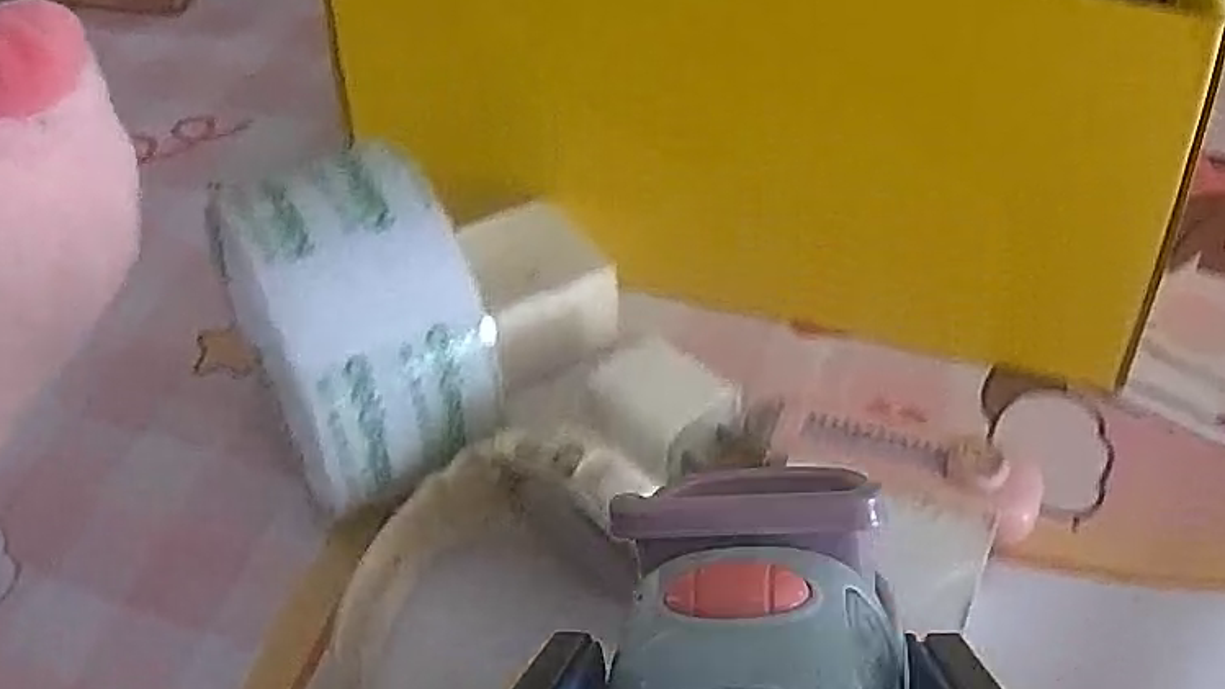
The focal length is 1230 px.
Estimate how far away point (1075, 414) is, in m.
0.34
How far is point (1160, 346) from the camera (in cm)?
35.7
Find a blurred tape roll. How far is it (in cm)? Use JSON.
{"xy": [367, 315], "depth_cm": 24.5}
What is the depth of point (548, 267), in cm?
32.6
